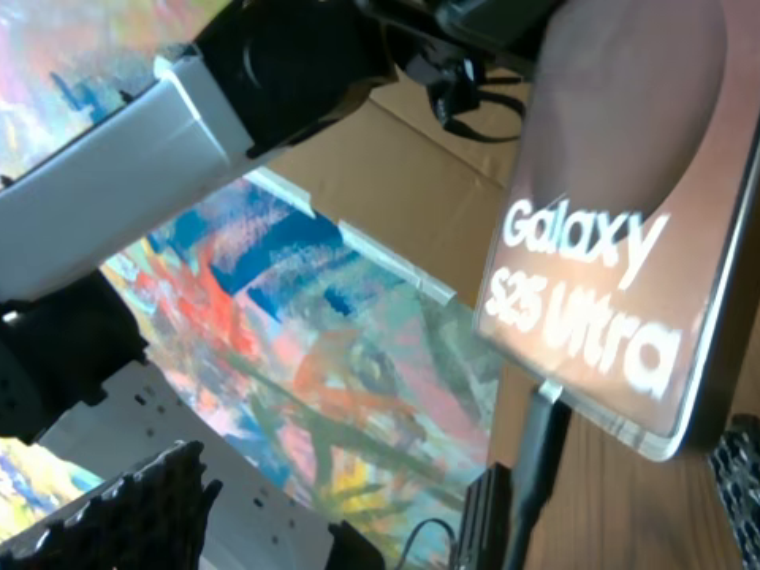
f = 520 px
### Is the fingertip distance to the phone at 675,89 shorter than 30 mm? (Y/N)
N.

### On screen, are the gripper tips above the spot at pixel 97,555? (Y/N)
Y.

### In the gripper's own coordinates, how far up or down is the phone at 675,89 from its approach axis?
65 mm up.

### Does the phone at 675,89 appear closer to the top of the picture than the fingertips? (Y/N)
Y.

